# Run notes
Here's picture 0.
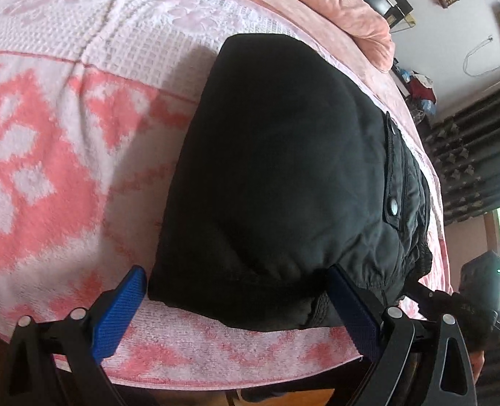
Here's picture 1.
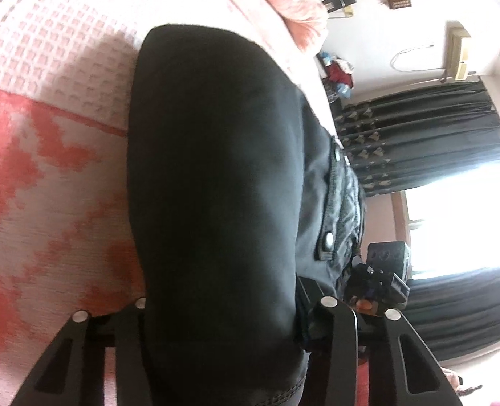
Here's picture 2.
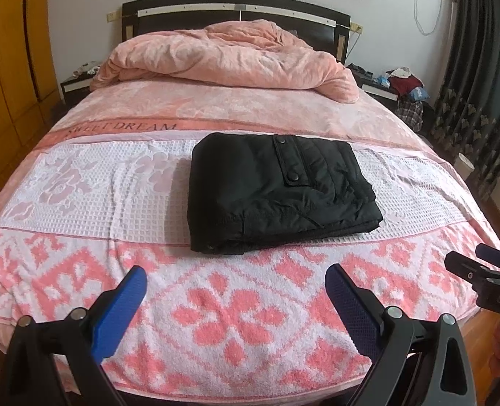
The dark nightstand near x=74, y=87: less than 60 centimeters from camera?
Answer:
no
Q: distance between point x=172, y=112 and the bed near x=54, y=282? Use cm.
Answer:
Point x=172, y=112 and the bed near x=54, y=282 are 58 centimeters apart.
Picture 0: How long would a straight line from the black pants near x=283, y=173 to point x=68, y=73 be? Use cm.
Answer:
The segment joining the black pants near x=283, y=173 and point x=68, y=73 has a length of 20 centimeters.
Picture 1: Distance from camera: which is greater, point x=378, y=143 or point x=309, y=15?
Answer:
Comparing how far point x=378, y=143 and point x=309, y=15 are from the camera, the farther is point x=378, y=143.
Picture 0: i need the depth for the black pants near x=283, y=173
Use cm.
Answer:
The camera sees the black pants near x=283, y=173 at a depth of 11 centimeters.
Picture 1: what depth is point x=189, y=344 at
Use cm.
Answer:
The range from the camera to point x=189, y=344 is 6 centimeters.
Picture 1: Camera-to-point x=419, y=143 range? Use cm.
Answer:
Point x=419, y=143 lies at roughly 192 centimeters from the camera.
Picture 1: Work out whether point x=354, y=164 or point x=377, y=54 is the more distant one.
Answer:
Of the two, point x=354, y=164 and point x=377, y=54, the farther is point x=354, y=164.
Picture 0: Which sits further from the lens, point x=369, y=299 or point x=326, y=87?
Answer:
Of point x=326, y=87 and point x=369, y=299, the one with the larger depth is point x=326, y=87.
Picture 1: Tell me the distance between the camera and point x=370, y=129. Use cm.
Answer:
The camera's distance to point x=370, y=129 comes out to 228 centimeters.
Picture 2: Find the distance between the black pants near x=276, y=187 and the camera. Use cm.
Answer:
The estimated depth of the black pants near x=276, y=187 from the camera is 35 centimeters.
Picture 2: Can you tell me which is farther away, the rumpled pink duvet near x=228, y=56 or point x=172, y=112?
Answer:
Of the rumpled pink duvet near x=228, y=56 and point x=172, y=112, the more remote from the camera is the rumpled pink duvet near x=228, y=56.
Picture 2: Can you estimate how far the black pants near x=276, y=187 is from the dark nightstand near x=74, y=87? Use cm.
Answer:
Between the dark nightstand near x=74, y=87 and the black pants near x=276, y=187, the distance is 187 centimeters.
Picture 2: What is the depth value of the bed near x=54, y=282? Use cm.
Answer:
The scene depth at the bed near x=54, y=282 is 24 centimeters.
